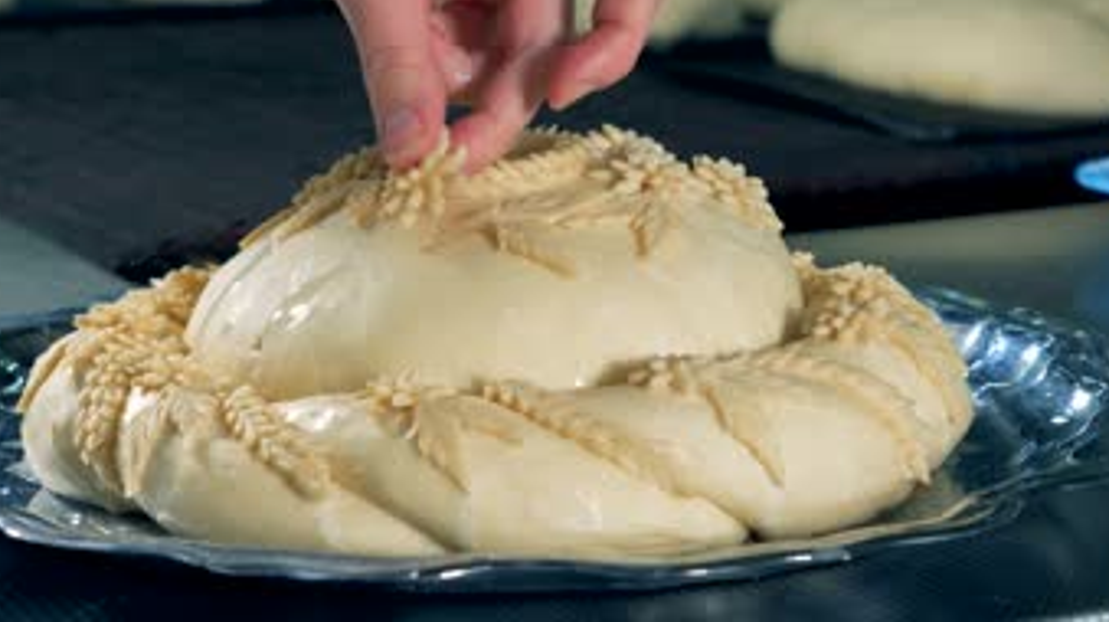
**Question:** Point (x=799, y=492) or point (x=217, y=224), farther from camera?
a) point (x=217, y=224)
b) point (x=799, y=492)
**Answer:** a

**Question:** Point (x=449, y=31) or point (x=819, y=486), farther from camera?
a) point (x=449, y=31)
b) point (x=819, y=486)
**Answer:** a

**Question:** What's the distance to the decorated bread loaf at pixel (x=505, y=368) from the camera position?
a) 796 millimetres
b) 1657 millimetres
c) 1148 millimetres
d) 552 millimetres
**Answer:** c

**Question:** I'd like the distance from the camera to the round bread top at pixel (x=502, y=273).
a) 806 millimetres
b) 1169 millimetres
**Answer:** b

**Question:** distance the decorated bread loaf at pixel (x=505, y=368) and the round bread top at pixel (x=502, y=273)
a) 34 millimetres
b) 69 millimetres
**Answer:** a

**Question:** How far do you reckon point (x=799, y=492) is from point (x=449, y=31)?
a) 783 millimetres
b) 270 millimetres
c) 460 millimetres
**Answer:** b

